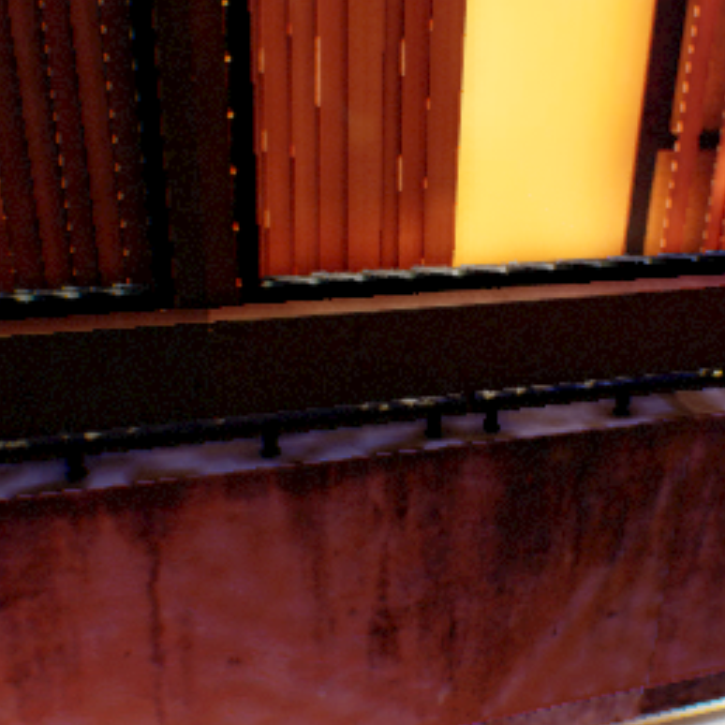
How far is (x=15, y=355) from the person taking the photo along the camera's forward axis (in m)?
3.51

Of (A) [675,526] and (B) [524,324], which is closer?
(A) [675,526]

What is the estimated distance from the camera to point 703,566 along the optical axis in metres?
2.85

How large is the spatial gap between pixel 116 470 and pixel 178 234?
141 cm

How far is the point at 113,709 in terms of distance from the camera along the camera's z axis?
261 centimetres

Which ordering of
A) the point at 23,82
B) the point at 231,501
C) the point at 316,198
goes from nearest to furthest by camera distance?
the point at 231,501 < the point at 23,82 < the point at 316,198

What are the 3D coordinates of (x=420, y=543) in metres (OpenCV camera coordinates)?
(0.18, 0.51, 2.57)

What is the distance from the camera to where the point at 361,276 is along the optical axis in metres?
3.80

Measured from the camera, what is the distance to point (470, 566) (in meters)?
2.65

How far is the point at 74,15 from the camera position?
11.0 ft

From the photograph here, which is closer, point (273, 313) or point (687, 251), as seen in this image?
point (273, 313)

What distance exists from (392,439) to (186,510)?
55cm

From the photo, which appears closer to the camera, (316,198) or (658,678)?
(658,678)

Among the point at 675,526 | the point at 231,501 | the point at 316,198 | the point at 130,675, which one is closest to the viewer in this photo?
the point at 231,501

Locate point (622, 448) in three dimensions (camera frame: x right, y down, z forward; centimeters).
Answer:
(77, 25, 257)

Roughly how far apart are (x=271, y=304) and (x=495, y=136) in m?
1.35

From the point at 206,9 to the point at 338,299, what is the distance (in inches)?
48.5

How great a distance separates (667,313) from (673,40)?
132cm

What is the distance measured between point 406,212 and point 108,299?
127 cm

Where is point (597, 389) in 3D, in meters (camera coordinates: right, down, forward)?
(0.68, 0.07, 2.51)

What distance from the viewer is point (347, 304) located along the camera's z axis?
3742 millimetres

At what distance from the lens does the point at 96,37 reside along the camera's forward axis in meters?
3.40

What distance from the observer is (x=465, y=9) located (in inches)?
141
